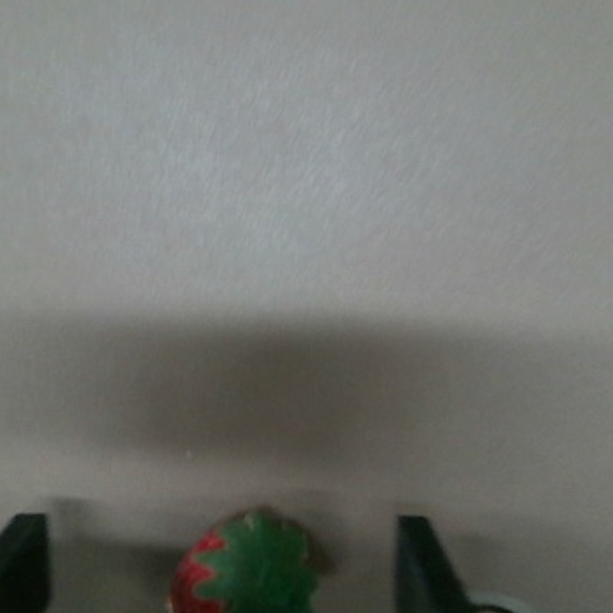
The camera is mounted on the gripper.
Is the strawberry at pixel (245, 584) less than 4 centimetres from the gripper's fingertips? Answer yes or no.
yes
